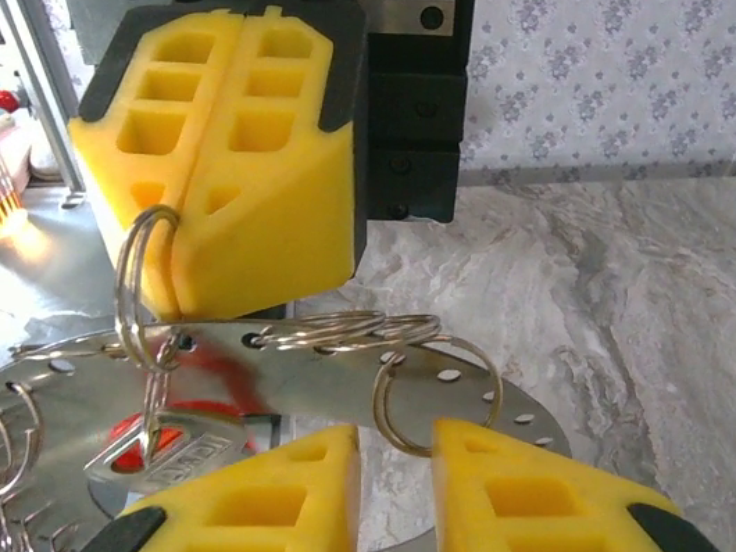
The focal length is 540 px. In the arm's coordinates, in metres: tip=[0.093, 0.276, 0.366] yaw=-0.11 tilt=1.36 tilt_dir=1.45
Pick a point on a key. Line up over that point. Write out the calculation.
Key: pixel (174, 448)
Going straight down, the gripper lands: below the picture
Gap right in the picture ≈ -0.044 m
Gap up in the picture ≈ 0.008 m
Picture right, in the arm's axes = (cos(yaw), sin(yaw)) = (cos(-0.11), sin(-0.11)) = (0.994, -0.110)
Picture up, in the arm's axes = (-sin(yaw), cos(yaw)) = (0.110, 0.994)
Move = gap right × picture right + gap up × picture up = -0.044 × (0.994, -0.110) + 0.008 × (0.110, 0.994) = (-0.043, 0.013) m
New position = tip + move = (0.093, 0.276) + (-0.043, 0.013) = (0.050, 0.289) m
Length of the move = √((-0.043)² + 0.013²) = 0.045 m
Lined up before moving (within 0.02 m)? 0.045 ≥ 0.02, so no
